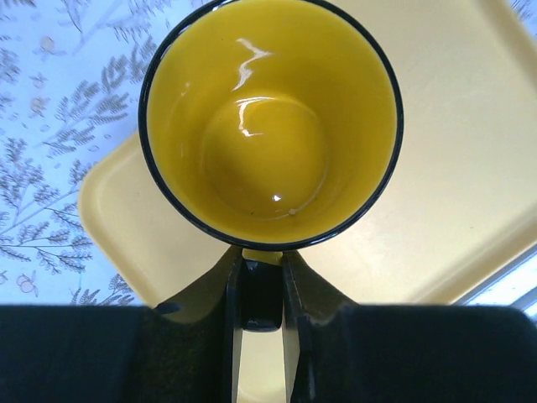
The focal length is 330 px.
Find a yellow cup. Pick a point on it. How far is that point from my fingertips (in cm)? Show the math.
Where the fingertips would meet: at (262, 247), depth ≈ 14.9 cm
Yellow cup: at (271, 111), depth ≈ 15.5 cm
Forward = object depth - fingertip depth = 15.5 - 14.9 = 0.6 cm
Right of the fingertips ≈ 0.4 cm
Down from the fingertips ≈ -6.3 cm
Distance = √(forward² + right² + down²) = √(0.6² + 0.4² + (-6.3)²) = 6.3 cm
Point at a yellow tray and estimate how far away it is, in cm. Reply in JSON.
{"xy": [454, 216], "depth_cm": 22.7}
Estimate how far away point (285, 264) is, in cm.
11.2
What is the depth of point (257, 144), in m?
0.16
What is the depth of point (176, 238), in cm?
22.9
